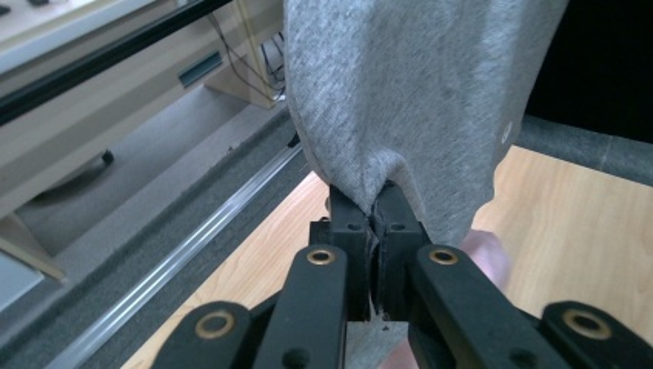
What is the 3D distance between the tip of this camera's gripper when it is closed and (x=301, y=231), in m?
0.403

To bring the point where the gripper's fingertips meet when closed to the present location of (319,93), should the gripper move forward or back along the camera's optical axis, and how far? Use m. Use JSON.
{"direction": "back", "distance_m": 0.027}

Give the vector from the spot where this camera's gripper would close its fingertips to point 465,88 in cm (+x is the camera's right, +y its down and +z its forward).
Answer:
(4.5, -4.5, 1.8)

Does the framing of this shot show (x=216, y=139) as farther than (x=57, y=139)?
Yes

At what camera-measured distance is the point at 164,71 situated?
1.240 m

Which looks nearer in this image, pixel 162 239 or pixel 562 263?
pixel 562 263

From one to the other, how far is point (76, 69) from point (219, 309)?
919 mm

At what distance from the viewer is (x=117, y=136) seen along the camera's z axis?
3.965 feet

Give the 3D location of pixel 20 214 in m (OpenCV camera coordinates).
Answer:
(-1.375, 0.134, 1.488)

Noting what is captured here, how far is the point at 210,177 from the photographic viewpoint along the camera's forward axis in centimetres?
146.9

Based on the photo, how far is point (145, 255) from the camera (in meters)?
1.246

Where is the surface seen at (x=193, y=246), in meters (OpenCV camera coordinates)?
(-0.498, 0.232, 1.241)

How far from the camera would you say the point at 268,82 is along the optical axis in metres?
1.696

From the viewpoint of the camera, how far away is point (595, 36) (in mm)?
884

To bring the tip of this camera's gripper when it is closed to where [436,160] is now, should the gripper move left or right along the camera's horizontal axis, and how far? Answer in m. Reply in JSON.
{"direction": "right", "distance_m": 0.037}

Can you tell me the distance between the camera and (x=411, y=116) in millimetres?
117

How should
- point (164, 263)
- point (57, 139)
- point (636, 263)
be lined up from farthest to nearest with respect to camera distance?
point (164, 263) → point (57, 139) → point (636, 263)

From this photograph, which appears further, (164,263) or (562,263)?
(164,263)

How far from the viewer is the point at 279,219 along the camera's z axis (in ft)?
1.739

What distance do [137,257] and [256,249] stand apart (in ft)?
3.211

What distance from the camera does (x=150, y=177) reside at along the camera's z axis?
5.004 feet

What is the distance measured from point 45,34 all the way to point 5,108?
1.191 ft

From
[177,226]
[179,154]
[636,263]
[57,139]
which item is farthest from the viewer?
[179,154]

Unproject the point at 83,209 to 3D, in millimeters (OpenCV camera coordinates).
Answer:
(-1064, 111, 1451)

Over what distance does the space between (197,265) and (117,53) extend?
0.723m

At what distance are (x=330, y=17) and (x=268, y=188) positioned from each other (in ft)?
4.340

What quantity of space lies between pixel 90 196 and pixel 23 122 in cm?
59.7
